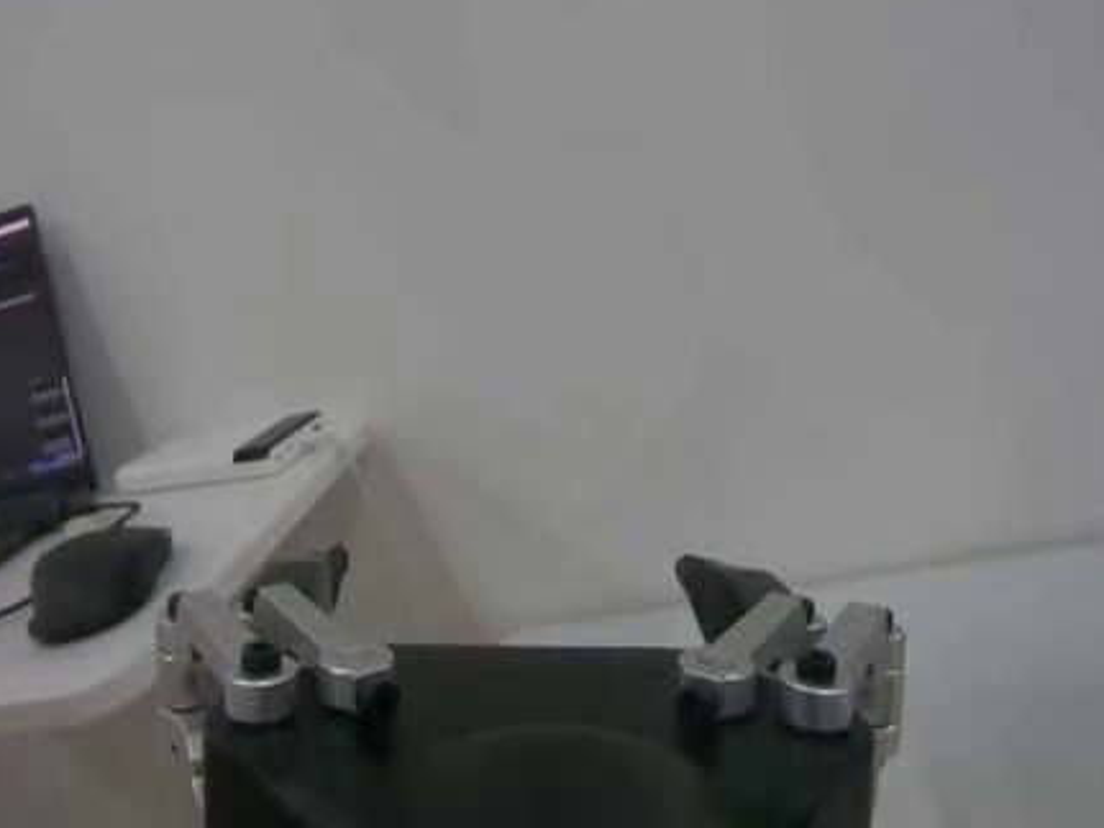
The span of the mouse from edge to edge is six centimetres.
The estimated depth of the mouse from the camera is forty-five centimetres.
